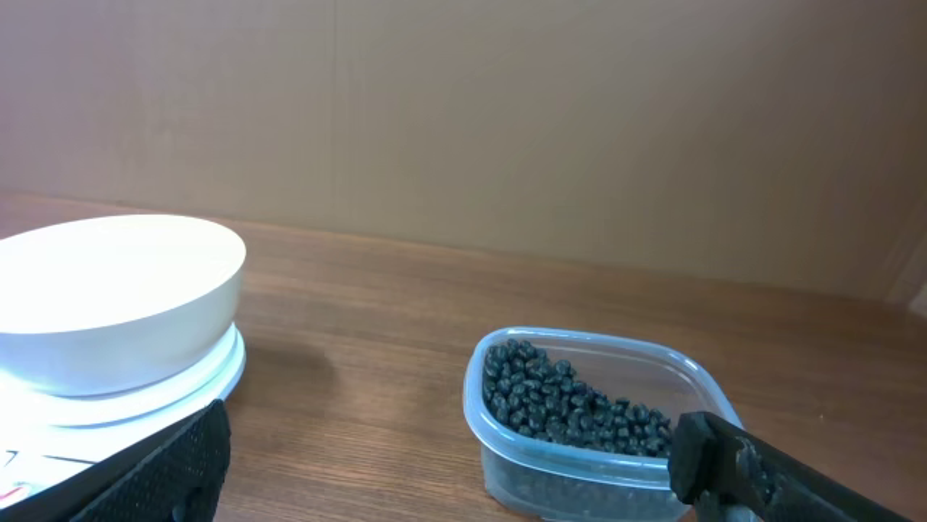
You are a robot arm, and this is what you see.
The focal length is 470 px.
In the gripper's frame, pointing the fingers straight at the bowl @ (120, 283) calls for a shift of 27.1 centimeters to the left and 10.0 centimeters down.
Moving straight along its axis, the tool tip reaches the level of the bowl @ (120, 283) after 25.6 centimeters.
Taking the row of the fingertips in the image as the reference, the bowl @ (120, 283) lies above it.
